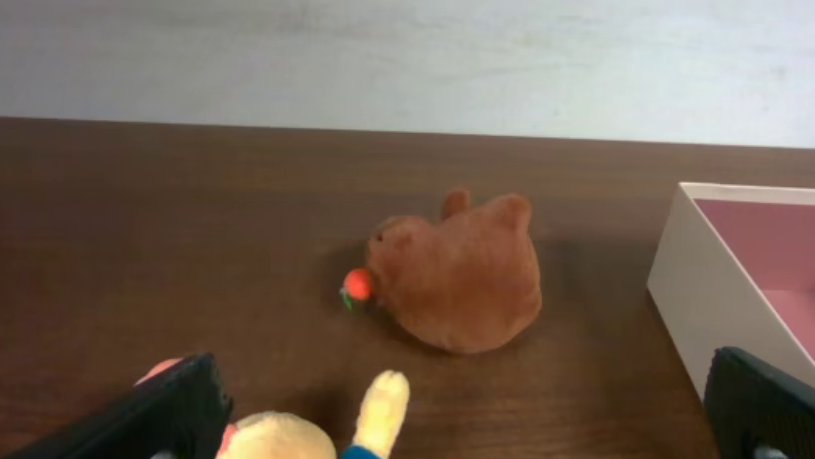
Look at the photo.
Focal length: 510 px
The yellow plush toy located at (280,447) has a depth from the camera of 0.198 metres.
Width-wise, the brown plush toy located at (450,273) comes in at 0.085 metres.
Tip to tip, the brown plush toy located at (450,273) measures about 0.122 metres.
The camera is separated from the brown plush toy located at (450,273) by 0.298 metres.
